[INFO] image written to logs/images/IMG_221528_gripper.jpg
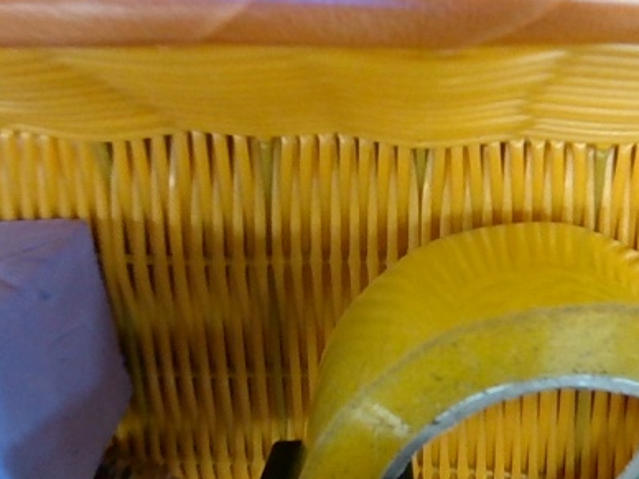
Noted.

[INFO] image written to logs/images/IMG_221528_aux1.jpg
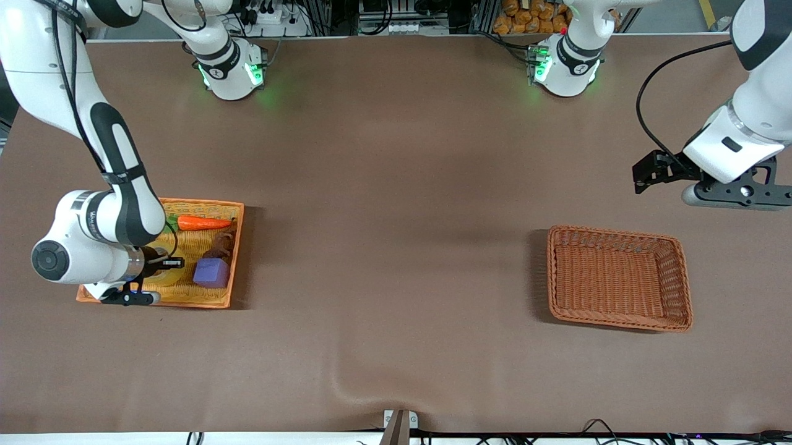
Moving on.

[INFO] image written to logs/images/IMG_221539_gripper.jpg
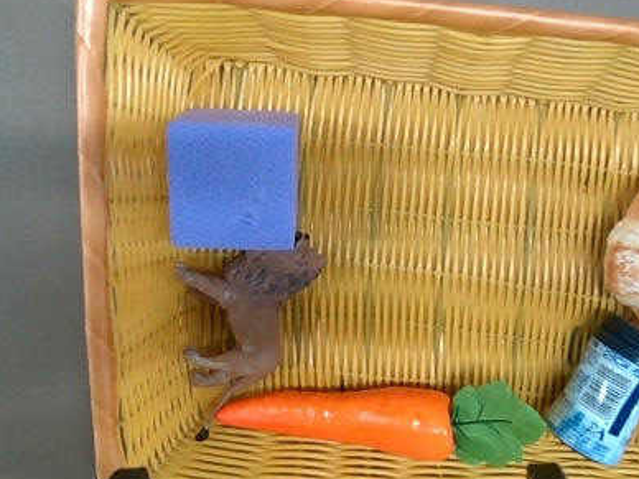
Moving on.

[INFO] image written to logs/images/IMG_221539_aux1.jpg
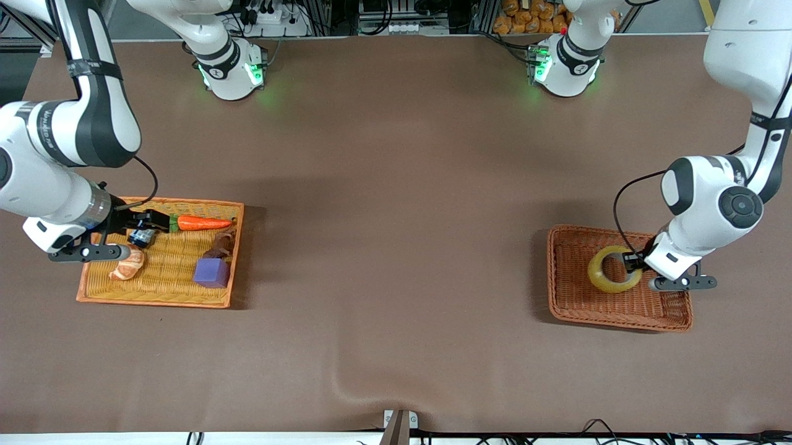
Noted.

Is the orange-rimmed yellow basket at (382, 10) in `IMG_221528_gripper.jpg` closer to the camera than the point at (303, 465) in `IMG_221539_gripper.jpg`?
yes
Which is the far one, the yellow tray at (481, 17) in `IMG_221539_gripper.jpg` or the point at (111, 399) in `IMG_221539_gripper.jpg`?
the point at (111, 399) in `IMG_221539_gripper.jpg`
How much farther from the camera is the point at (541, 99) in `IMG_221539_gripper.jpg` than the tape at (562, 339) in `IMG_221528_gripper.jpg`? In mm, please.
239 mm
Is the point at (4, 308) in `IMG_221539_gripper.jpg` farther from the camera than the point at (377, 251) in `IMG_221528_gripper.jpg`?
yes
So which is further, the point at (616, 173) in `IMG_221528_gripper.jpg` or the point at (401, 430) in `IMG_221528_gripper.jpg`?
the point at (616, 173) in `IMG_221528_gripper.jpg`
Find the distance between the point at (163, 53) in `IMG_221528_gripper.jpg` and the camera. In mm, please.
102 mm
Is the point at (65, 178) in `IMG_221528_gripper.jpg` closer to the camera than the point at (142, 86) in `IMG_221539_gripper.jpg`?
yes
